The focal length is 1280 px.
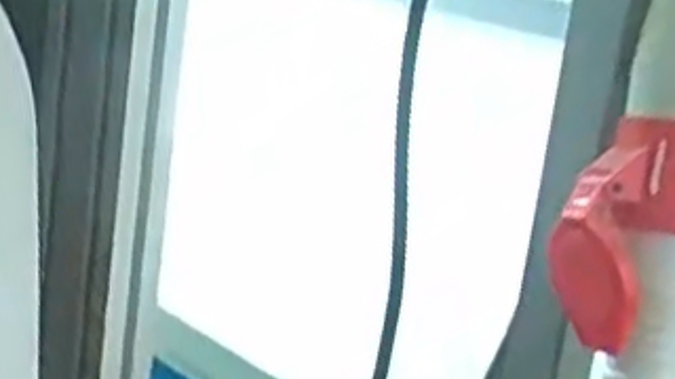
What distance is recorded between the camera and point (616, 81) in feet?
1.865

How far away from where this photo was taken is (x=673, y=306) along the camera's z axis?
1.745ft

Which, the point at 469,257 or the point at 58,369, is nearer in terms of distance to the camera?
the point at 58,369

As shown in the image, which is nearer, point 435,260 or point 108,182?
point 108,182

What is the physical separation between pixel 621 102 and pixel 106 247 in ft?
0.761

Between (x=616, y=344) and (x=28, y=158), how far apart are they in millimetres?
263

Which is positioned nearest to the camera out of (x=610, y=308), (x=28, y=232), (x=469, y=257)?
(x=28, y=232)

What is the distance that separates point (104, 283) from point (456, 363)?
1.070 ft

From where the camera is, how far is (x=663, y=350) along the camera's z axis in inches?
21.27

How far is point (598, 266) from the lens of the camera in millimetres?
527

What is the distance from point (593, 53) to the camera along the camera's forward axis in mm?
578

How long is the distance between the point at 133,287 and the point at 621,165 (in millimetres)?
214

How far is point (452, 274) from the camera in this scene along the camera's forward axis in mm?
785

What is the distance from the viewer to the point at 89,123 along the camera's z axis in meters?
0.548

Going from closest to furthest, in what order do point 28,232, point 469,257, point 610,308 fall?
point 28,232, point 610,308, point 469,257

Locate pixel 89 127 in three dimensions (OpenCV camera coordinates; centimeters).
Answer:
(-10.7, -2.7, 54.6)

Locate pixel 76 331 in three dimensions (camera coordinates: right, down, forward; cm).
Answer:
(-11.7, 6.4, 56.7)

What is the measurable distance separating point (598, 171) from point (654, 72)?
4.8 centimetres

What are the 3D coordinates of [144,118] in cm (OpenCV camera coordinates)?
(-8.2, -3.0, 53.7)

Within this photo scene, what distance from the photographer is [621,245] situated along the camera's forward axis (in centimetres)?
51.8

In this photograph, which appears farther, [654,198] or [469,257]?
[469,257]

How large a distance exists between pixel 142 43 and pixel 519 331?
0.238m

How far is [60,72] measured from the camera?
0.556 metres
